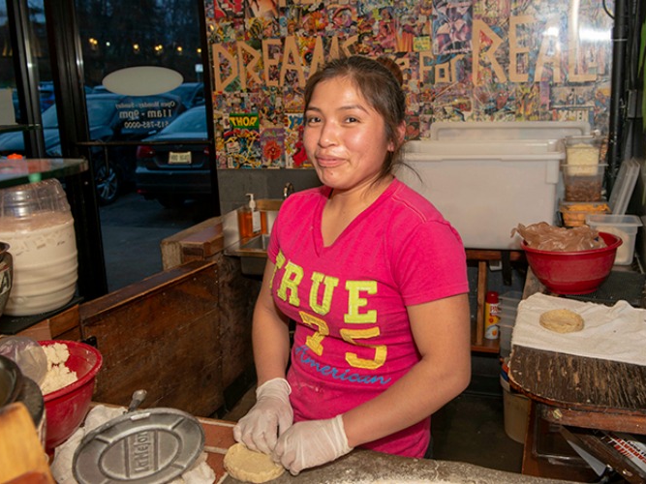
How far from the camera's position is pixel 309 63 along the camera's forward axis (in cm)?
389

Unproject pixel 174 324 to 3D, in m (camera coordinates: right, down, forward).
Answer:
(-0.74, 0.41, 3.04)

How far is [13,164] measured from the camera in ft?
3.62

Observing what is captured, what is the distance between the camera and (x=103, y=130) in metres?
4.81

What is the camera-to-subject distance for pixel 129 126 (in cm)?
473

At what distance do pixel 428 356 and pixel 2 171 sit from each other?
3.06 feet

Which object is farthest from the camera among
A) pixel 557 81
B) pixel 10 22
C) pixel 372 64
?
pixel 10 22

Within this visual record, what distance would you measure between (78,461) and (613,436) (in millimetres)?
1317

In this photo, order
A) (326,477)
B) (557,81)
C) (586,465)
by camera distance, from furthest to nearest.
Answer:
(557,81) > (586,465) > (326,477)

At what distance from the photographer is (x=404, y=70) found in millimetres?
3705

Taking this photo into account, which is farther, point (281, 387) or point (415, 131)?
point (415, 131)

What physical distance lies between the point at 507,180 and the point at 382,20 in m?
1.44

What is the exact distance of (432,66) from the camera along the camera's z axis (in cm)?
364

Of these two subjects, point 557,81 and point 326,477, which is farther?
point 557,81

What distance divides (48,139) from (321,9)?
8.25 ft

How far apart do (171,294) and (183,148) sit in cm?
189

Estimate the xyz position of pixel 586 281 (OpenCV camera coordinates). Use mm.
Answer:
(962, 143, 2193)

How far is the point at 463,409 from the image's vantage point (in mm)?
3722

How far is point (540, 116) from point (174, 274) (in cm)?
225

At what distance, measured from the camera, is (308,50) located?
388 centimetres

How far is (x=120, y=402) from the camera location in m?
2.64

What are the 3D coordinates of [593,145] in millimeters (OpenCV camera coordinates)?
(1336, -476, 2966)

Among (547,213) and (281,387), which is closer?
(281,387)
